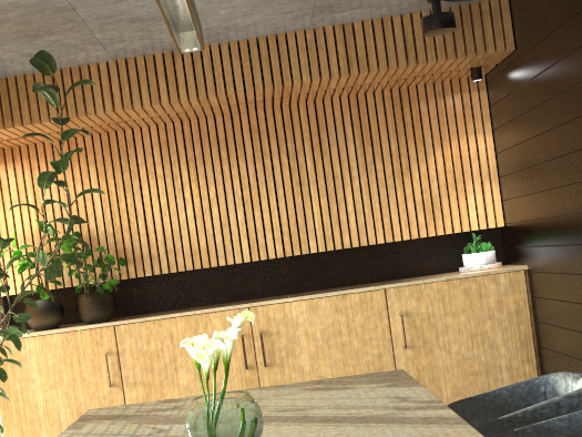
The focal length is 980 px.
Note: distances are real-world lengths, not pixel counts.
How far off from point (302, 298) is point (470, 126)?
7.64ft

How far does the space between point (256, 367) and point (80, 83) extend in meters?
3.23

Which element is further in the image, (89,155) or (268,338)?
(89,155)

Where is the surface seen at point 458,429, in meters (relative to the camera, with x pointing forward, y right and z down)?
(3.68, 0.62, 0.79)

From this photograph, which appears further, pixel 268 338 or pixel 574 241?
pixel 268 338

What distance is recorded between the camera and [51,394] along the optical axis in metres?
8.75

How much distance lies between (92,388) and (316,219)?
104 inches

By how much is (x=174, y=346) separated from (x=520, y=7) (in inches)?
159

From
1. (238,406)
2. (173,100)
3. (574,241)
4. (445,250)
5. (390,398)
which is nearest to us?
(238,406)

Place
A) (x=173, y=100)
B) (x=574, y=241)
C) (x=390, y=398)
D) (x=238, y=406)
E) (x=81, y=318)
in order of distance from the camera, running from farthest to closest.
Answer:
1. (x=81, y=318)
2. (x=173, y=100)
3. (x=574, y=241)
4. (x=390, y=398)
5. (x=238, y=406)

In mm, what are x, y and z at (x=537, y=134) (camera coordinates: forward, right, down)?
(8114, 1935, -652)

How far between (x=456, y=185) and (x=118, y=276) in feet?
10.9

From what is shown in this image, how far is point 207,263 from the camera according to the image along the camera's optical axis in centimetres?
943

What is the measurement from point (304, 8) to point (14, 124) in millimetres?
2649

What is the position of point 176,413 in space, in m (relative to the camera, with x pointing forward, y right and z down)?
(4.98, -0.58, 1.00)

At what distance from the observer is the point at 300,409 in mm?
4601

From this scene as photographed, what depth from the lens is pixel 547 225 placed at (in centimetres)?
814

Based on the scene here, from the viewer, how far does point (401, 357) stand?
348 inches

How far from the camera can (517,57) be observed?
842 centimetres

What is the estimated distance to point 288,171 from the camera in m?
9.48

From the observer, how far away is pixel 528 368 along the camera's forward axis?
29.1 ft

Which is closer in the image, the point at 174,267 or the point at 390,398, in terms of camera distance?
the point at 390,398

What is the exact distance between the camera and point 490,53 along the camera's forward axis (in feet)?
27.6
